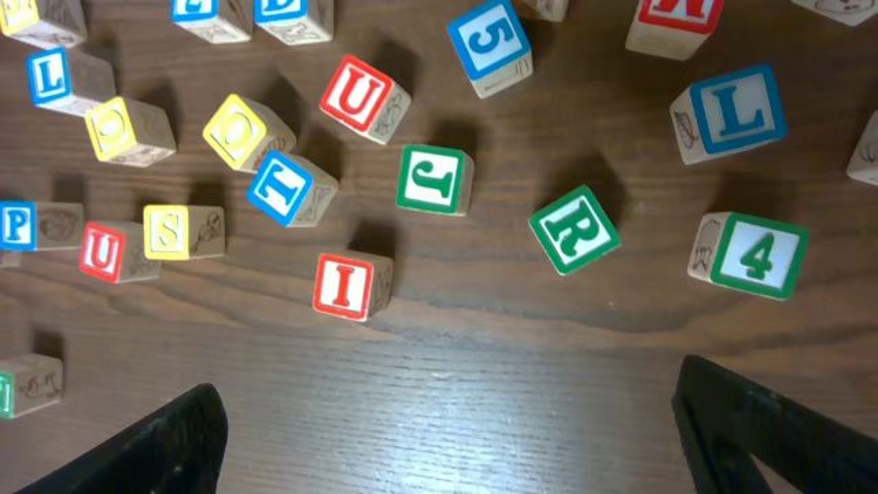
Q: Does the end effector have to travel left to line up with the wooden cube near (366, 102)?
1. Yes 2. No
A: 1. Yes
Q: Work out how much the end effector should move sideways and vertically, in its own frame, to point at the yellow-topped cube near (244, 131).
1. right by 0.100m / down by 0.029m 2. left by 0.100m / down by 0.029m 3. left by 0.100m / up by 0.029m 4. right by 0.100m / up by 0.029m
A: 3. left by 0.100m / up by 0.029m
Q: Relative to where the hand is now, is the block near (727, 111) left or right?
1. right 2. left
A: 1. right
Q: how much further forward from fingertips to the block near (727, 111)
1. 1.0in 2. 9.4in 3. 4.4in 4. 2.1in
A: 3. 4.4in
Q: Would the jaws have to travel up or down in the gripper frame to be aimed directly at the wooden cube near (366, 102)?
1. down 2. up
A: 2. up
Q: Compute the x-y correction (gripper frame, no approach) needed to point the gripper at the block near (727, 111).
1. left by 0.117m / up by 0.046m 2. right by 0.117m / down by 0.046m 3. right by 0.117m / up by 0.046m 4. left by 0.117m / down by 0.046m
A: 3. right by 0.117m / up by 0.046m
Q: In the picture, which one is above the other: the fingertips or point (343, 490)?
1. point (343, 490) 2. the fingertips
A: 2. the fingertips
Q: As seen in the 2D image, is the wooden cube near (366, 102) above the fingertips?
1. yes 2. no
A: 1. yes
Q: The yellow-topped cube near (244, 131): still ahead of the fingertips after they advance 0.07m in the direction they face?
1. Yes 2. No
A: 1. Yes
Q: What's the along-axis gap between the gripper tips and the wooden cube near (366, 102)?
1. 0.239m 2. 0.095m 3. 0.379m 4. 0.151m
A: 4. 0.151m
